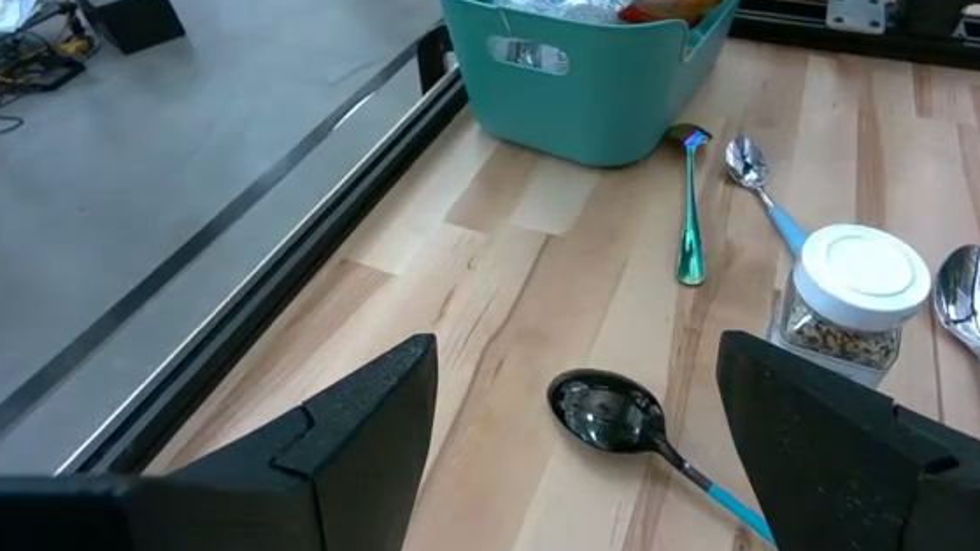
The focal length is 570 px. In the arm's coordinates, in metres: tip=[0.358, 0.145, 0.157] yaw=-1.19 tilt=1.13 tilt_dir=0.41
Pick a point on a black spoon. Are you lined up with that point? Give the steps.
Black spoon: at (607, 409)
Spot straight below the gripper: below the image
Offset right in the image ≈ 0.018 m
Offset up in the image ≈ 0.077 m
Image right, in the arm's axes = (cos(yaw), sin(yaw)) = (cos(-1.19), sin(-1.19)) = (0.372, -0.928)
Image up, in the arm's axes = (-sin(yaw), cos(yaw)) = (0.928, 0.372)
Move = offset right × image right + offset up × image up = 0.018 × (0.372, -0.928) + 0.077 × (0.928, 0.372) = (0.078, 0.012) m
New position = tip + move = (0.358, 0.145) + (0.078, 0.012) = (0.436, 0.157) m
Length of the move = √(0.078² + 0.012²) = 0.079 m
Lined up (within 0.02 m)? 0.079 ≥ 0.02, so no
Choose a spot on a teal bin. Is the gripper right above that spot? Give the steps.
Teal bin: at (591, 113)
Spot straight below the gripper: below the image
Offset right in the image ≈ 0.023 m
Offset up in the image ≈ 0.274 m
Image right, in the arm's axes = (cos(yaw), sin(yaw)) = (cos(-1.19), sin(-1.19)) = (0.372, -0.928)
Image up, in the arm's axes = (-sin(yaw), cos(yaw)) = (0.928, 0.372)
Move = offset right × image right + offset up × image up = 0.023 × (0.372, -0.928) + 0.274 × (0.928, 0.372) = (0.263, 0.081) m
New position = tip + move = (0.358, 0.145) + (0.263, 0.081) = (0.621, 0.226) m
Length of the move = √(0.263² + 0.081²) = 0.275 m
Lined up (within 0.02 m)? 0.275 ≥ 0.02, so no
